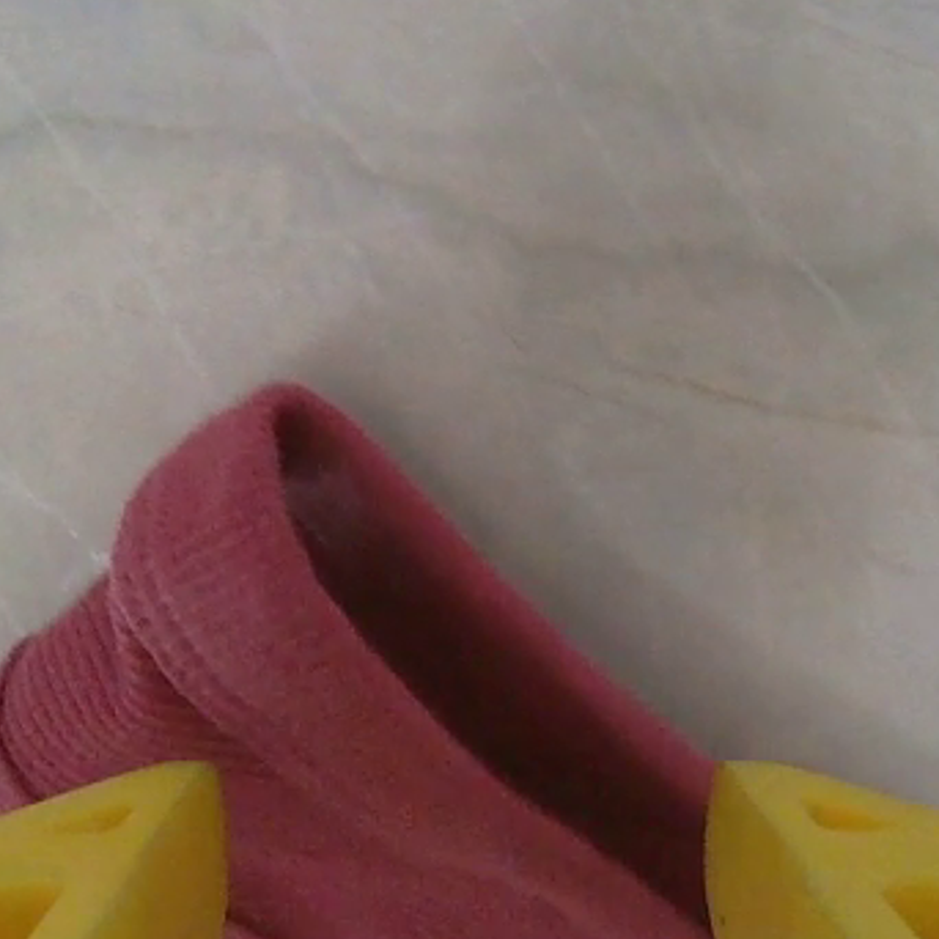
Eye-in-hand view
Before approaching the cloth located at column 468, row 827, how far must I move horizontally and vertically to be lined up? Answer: Right: 0.000 m; down: 0.014 m
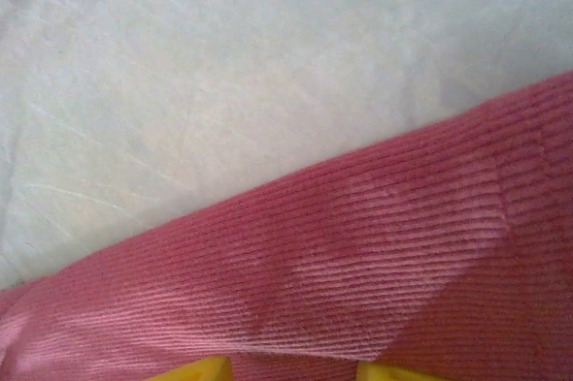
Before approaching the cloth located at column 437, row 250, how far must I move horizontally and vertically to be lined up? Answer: Right: 0.027 m; up: 0.037 m
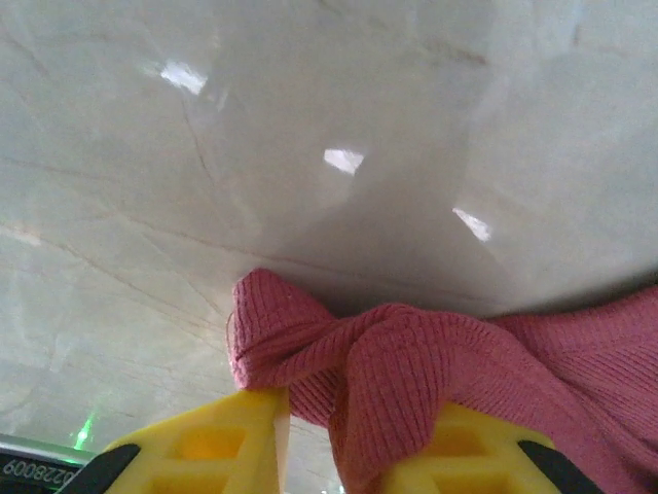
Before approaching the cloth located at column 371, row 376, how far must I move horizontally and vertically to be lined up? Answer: Right: 0.007 m; up: 0.023 m
